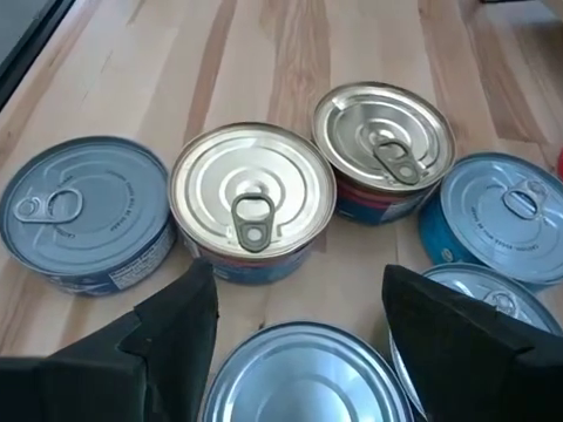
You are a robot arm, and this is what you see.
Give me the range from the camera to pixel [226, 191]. 19.4 centimeters or so.
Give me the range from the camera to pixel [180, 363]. 7.1 centimeters or so.
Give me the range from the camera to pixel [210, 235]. 17.9 centimeters or so.
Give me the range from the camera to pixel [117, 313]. 19.3 centimeters or so.
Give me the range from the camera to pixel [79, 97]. 27.0 centimeters or so.
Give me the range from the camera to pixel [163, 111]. 27.1 centimeters or so.
